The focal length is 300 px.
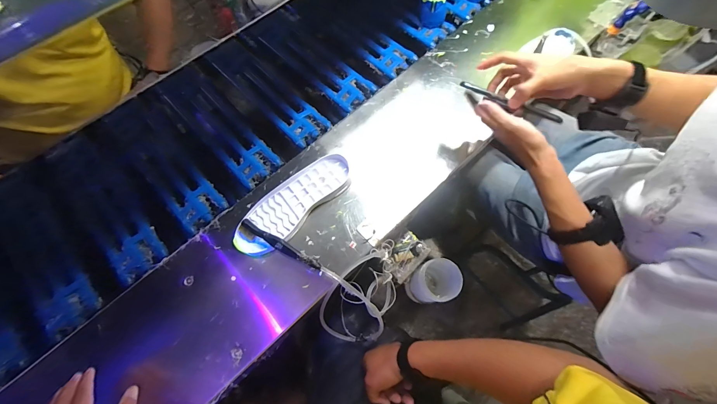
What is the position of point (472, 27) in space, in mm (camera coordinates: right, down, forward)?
(269, -411, 712)

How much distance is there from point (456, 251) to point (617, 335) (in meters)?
0.864

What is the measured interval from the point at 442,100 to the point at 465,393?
0.970 m

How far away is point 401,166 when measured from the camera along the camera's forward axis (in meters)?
0.597

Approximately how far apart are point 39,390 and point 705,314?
2.680ft

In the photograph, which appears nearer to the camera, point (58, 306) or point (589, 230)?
point (589, 230)

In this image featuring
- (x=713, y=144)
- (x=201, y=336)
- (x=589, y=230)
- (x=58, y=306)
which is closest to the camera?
(x=713, y=144)

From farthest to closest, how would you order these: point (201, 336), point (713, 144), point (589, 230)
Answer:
point (201, 336) → point (589, 230) → point (713, 144)

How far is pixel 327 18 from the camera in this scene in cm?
84.8

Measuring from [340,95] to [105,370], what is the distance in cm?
65.6

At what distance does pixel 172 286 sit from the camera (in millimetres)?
509

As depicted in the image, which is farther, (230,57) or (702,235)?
(230,57)

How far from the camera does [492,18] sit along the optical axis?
714 mm

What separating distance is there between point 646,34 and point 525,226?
577 mm

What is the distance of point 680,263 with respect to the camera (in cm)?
30.7

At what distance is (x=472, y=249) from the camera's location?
46.34 inches

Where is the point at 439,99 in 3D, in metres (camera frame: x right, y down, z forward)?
(0.172, -0.219, 0.641)

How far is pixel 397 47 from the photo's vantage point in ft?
2.456

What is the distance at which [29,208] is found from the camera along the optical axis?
23.74 inches

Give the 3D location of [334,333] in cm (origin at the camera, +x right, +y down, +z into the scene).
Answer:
(-4.4, 24.1, 55.4)

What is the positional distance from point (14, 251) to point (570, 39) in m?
1.248

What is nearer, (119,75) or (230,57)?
(119,75)

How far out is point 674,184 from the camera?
1.175ft
